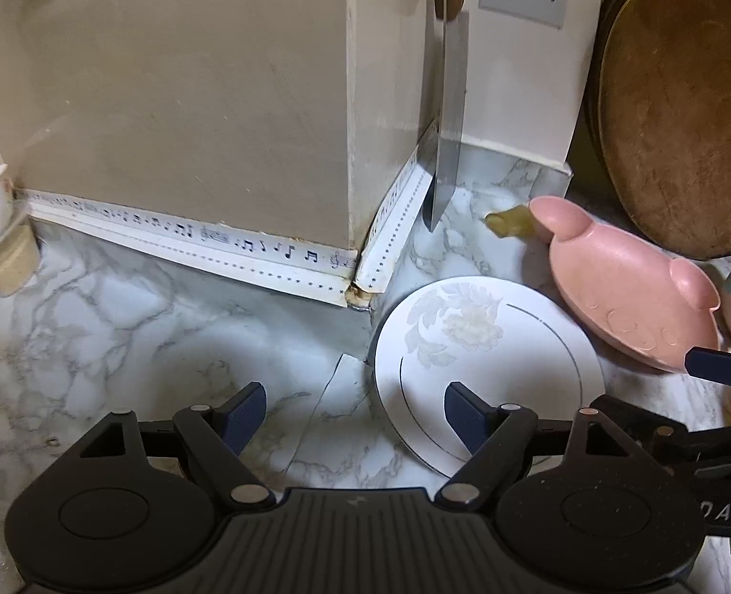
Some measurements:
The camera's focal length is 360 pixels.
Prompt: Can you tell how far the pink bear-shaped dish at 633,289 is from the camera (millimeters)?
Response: Close to 281 millimeters.

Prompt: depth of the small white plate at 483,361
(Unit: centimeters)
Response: Approximately 23.4 centimeters.

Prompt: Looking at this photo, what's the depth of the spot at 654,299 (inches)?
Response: About 10.7 inches.

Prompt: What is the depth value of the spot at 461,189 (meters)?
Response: Estimated at 0.388 meters.

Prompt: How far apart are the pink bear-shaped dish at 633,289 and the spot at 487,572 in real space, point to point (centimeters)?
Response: My estimate is 34.8 centimeters.

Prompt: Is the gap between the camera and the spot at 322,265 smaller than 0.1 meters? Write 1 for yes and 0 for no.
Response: 0

